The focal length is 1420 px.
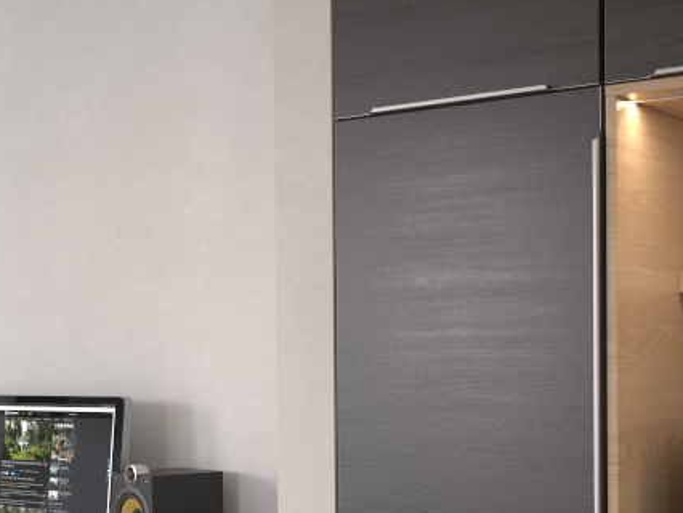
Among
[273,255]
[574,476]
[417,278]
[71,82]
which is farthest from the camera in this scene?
[71,82]

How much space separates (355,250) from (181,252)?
1.12m

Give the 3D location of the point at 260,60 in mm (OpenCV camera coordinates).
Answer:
(-226, -538, 3984)

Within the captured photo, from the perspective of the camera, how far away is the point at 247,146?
399 cm

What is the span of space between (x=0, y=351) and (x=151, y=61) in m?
1.06

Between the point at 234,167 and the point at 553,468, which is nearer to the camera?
the point at 553,468

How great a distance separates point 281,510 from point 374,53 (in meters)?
1.01

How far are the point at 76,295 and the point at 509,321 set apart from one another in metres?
1.82

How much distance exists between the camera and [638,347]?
286 cm

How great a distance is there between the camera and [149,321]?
4.15 m

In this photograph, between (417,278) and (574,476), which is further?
(417,278)

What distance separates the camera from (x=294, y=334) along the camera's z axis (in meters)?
3.15

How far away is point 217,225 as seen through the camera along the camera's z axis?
13.2 ft

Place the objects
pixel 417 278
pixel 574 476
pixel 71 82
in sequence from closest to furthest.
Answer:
1. pixel 574 476
2. pixel 417 278
3. pixel 71 82

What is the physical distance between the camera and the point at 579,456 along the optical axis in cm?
279

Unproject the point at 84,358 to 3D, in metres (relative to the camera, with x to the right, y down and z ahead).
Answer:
(-0.78, 0.31, 4.28)

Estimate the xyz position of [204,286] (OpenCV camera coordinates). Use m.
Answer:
(-0.39, 0.08, 4.05)

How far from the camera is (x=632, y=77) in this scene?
2.79m

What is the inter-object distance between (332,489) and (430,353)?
38 cm

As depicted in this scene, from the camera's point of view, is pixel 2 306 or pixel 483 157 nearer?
pixel 483 157

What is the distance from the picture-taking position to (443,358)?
296 cm

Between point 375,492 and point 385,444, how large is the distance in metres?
0.11

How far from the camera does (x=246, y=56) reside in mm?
4012
